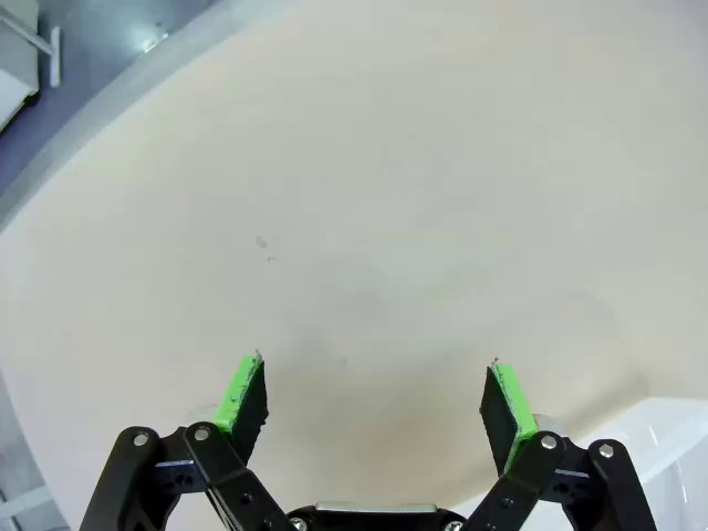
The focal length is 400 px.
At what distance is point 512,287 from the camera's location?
23.0cm

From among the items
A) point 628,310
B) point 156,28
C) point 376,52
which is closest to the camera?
point 628,310

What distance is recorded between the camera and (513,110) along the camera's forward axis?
240mm

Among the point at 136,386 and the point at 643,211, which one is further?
the point at 136,386

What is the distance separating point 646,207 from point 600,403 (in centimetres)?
13.4

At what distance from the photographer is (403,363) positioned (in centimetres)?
23.5

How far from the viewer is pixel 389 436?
232 mm

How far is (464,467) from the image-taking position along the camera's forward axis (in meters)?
0.222

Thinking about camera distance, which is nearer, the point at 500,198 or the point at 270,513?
the point at 270,513

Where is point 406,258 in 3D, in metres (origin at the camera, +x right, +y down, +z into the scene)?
(0.032, -0.008, 0.241)

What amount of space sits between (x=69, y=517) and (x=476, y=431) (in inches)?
14.85

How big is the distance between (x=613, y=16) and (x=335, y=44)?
0.236 metres

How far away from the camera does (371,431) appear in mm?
234

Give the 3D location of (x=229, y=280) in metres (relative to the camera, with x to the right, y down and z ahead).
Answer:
(-0.082, 0.006, 0.258)

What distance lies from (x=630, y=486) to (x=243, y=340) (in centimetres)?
22.8

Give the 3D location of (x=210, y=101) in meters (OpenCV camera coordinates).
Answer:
(-0.110, -0.130, 0.276)

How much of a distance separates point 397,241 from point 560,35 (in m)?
0.207

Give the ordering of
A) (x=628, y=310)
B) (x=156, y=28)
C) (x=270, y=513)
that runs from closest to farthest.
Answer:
(x=270, y=513)
(x=628, y=310)
(x=156, y=28)

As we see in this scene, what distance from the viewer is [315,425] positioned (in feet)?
0.784

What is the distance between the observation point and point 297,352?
0.806 feet

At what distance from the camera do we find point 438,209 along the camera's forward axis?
241mm

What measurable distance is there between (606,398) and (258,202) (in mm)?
263

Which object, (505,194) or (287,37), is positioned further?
(287,37)
